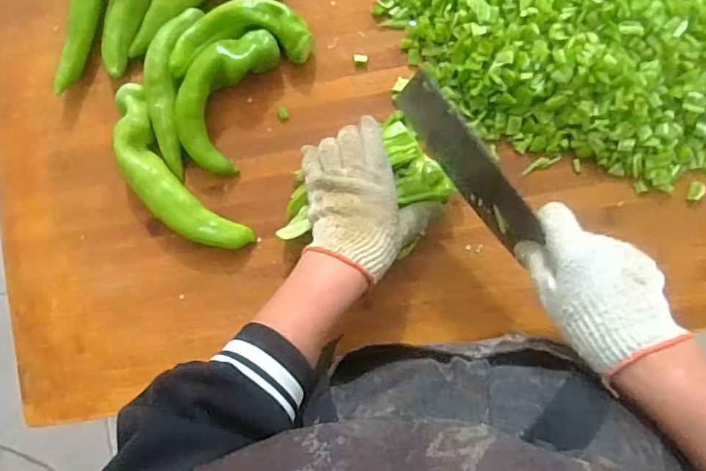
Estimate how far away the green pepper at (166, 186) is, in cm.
55.1
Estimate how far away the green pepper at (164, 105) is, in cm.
55.1
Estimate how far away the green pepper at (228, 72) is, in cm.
54.5
